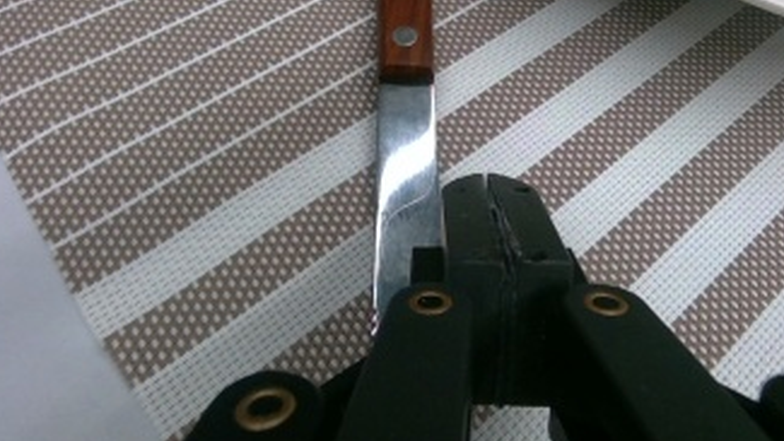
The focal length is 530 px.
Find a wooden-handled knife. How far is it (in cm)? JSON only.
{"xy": [408, 210], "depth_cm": 10.8}
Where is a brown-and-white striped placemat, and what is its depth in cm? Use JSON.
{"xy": [724, 136], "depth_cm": 13.1}
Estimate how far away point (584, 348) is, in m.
0.063
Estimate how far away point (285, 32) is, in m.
0.133
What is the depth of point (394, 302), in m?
0.070
